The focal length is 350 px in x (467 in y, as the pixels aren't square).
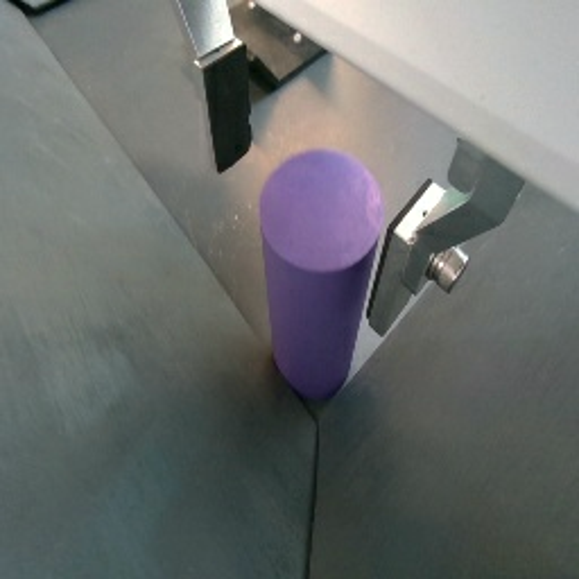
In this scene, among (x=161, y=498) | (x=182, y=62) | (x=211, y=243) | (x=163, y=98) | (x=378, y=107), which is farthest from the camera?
(x=182, y=62)

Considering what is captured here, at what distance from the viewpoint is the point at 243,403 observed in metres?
0.17

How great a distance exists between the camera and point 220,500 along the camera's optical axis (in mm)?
131

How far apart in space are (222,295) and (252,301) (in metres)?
0.02

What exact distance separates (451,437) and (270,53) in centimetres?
32.4

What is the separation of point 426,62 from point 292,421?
148 mm

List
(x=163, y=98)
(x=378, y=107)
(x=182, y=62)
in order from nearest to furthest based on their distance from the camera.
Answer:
1. (x=378, y=107)
2. (x=163, y=98)
3. (x=182, y=62)

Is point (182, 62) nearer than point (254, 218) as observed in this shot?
No

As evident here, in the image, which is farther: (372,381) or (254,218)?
(254,218)

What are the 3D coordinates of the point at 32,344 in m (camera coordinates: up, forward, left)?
(-0.016, 0.130, 0.093)

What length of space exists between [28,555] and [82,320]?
0.251 feet

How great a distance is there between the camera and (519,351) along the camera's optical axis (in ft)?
0.47

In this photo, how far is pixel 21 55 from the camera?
319 mm

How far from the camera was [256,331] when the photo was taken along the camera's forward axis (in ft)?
0.77

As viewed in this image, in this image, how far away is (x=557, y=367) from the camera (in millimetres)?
129

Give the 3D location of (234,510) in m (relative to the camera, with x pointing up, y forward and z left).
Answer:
(-0.062, 0.131, 0.018)

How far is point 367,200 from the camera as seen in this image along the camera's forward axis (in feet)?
0.46

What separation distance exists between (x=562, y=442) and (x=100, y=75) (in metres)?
0.43

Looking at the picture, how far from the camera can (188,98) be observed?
0.34 m

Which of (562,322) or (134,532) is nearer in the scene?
(134,532)

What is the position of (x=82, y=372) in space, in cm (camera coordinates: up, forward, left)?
(-2.4, 13.5, 7.7)

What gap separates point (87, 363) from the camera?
138 mm

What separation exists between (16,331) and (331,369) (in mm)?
137
